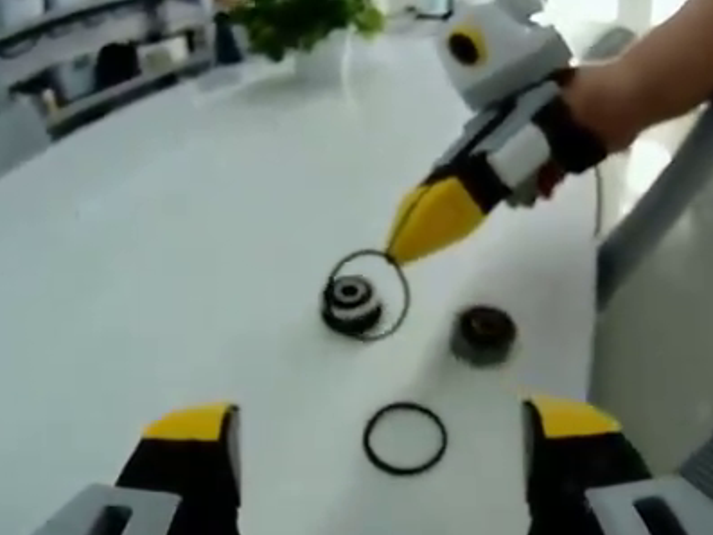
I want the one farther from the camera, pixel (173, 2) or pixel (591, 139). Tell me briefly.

Of pixel (173, 2) and pixel (591, 139), the one farther from the camera is pixel (173, 2).

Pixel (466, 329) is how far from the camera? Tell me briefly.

In camera coordinates, pixel (466, 329) has a depth of 226 mm.

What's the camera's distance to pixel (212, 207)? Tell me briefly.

Along the camera's viewing axis, pixel (212, 207) is 401 mm out.

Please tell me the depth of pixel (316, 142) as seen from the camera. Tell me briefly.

The distance from the camera to pixel (316, 142) is 519 mm.

